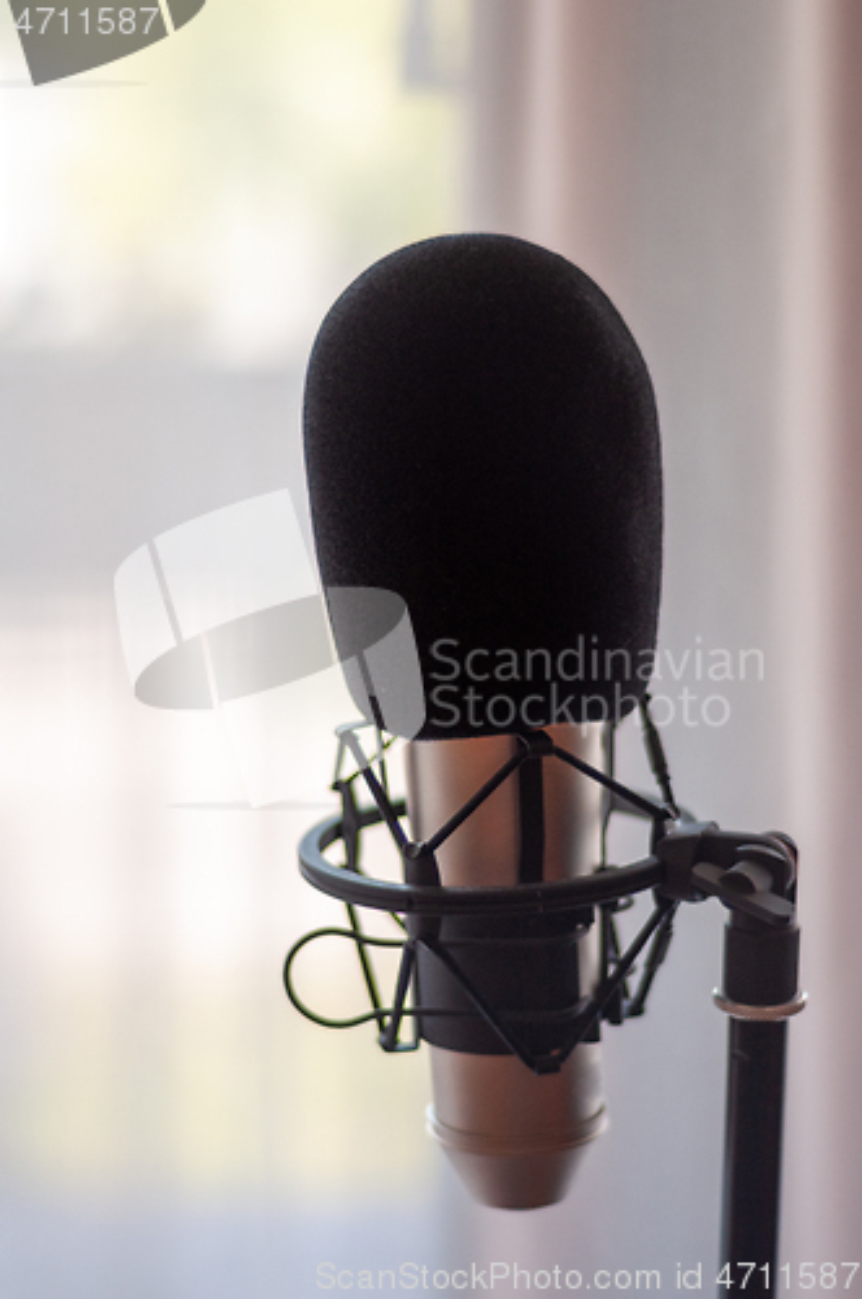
### What depth does the camera see the metal stand shaft at (754,1154) at in millimetres?
355 millimetres

### Measure the straight-line distance from the microphone at (492,640) to the metal stand shaft at (754,1154). Measure in millimetres.
127 millimetres

### Guess how far the microphone is from the lens. Measure in millimetres.
357 millimetres

### How far away from the viewer does the spot at pixel (608,578) sit in millimetres?
365 millimetres

### From where this photo was taken, how far away is the spot at pixel (424,513) in millimetres?
353 millimetres

### For this image, determine the depth of the spot at pixel (380,388). Measure in millimetres.
356 millimetres

